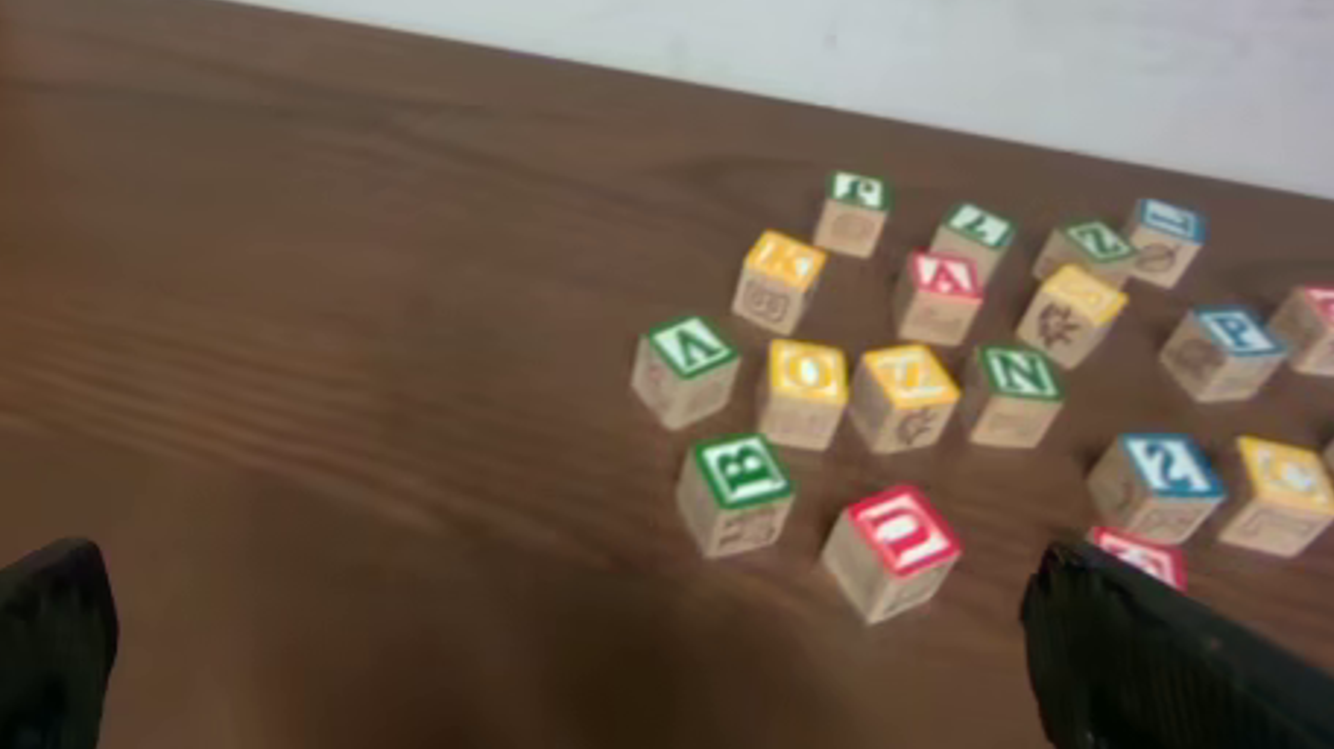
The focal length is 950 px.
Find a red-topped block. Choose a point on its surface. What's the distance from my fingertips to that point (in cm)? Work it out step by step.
Where the fingertips would meet: at (553, 595), depth ≈ 9.5 cm
Red-topped block: at (893, 542), depth ≈ 32.0 cm
Ahead = object depth - fingertip depth = 32.0 - 9.5 = 22.5 cm
Right of the fingertips ≈ 11.3 cm
Down from the fingertips ≈ 6.2 cm
Total distance = sqrt(ahead^2 + right^2 + down^2) = sqrt(22.5^2 + 11.3^2 + 6.2^2) = 25.9 cm
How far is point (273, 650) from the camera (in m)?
0.30
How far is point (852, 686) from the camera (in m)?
0.31
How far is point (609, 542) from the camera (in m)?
0.34
